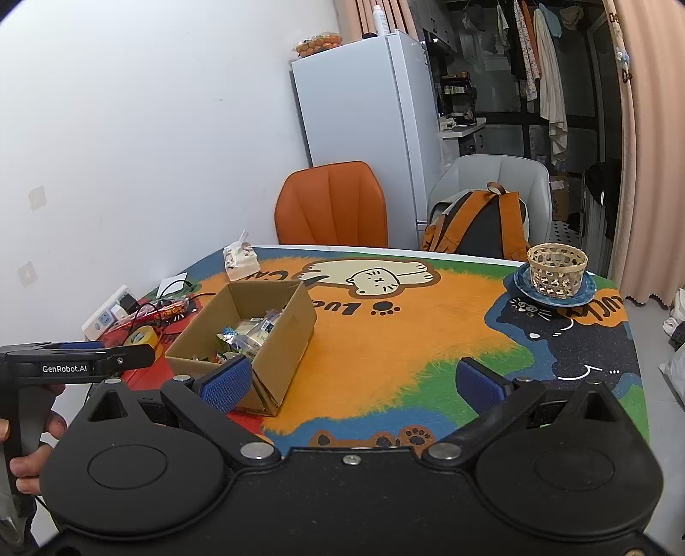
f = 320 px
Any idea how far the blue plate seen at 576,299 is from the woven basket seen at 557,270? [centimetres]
6.8 centimetres
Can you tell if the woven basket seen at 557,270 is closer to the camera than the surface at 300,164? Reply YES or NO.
YES
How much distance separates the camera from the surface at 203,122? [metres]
0.936 metres
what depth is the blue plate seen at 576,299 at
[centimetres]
43.1 centimetres
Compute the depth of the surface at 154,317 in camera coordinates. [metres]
0.641 metres
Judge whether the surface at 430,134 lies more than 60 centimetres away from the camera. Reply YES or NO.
YES
